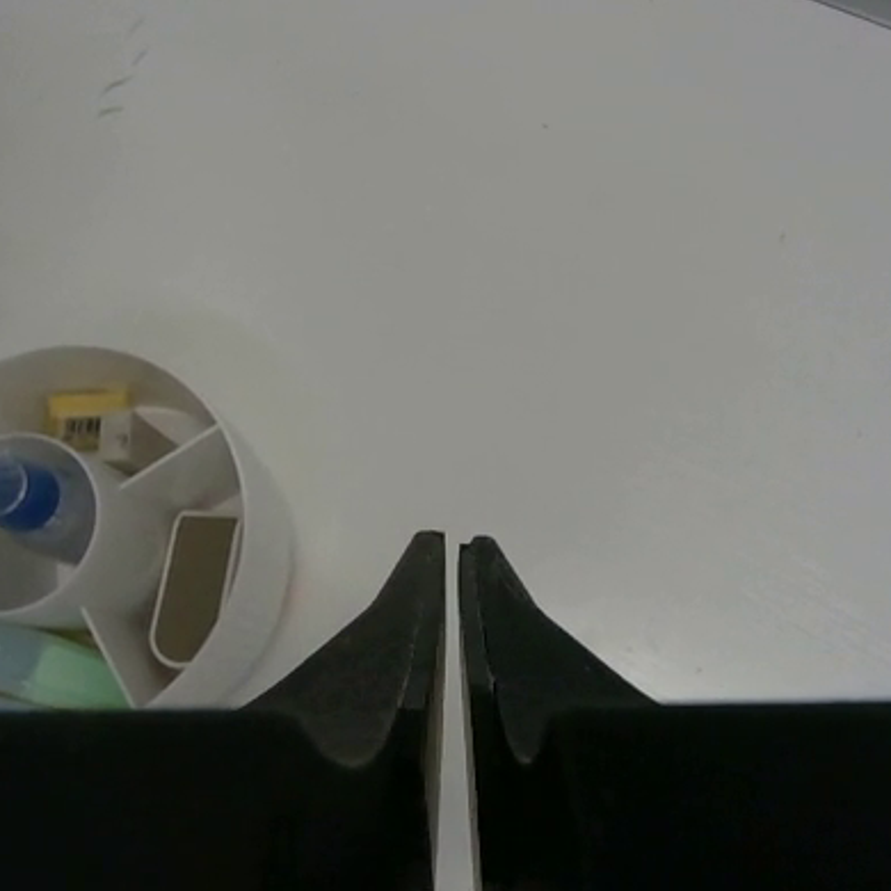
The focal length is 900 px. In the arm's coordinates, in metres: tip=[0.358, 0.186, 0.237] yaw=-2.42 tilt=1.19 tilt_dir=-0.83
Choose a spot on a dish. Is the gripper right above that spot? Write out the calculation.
Dish: pixel (257, 551)
Spot straight below the gripper: (496, 670)
Error right in the image ~ -0.085 m
Error up in the image ~ 0.039 m
Image right, in the arm's axes = (cos(yaw), sin(yaw)) = (cos(-2.42), sin(-2.42)) = (-0.751, -0.661)
Image up, in the arm's axes = (-sin(yaw), cos(yaw)) = (0.661, -0.751)
Move = error right * image right + error up * image up = -0.085 * (-0.751, -0.661) + 0.039 * (0.661, -0.751) = (0.090, 0.027) m
New position = tip + move = (0.358, 0.186) + (0.090, 0.027) = (0.448, 0.213) m
Length of the move = sqrt(0.090**2 + 0.027**2) = 0.094 m
Lined up (within 0.02 m)? 0.094 >= 0.02, so no
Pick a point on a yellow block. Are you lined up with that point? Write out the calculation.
Yellow block: pixel (87, 416)
Spot straight below the gripper: (496, 670)
Error right in the image ~ -0.164 m
Error up in the image ~ 0.099 m
Image right, in the arm's axes = (cos(yaw), sin(yaw)) = (cos(-2.42), sin(-2.42)) = (-0.751, -0.661)
Image up, in the arm's axes = (-sin(yaw), cos(yaw)) = (0.661, -0.751)
Move = error right * image right + error up * image up = -0.164 * (-0.751, -0.661) + 0.099 * (0.661, -0.751) = (0.189, 0.034) m
New position = tip + move = (0.358, 0.186) + (0.189, 0.034) = (0.547, 0.220) m
Length of the move = sqrt(0.189**2 + 0.034**2) = 0.192 m
Lined up (within 0.02 m)? 0.192 >= 0.02, so no
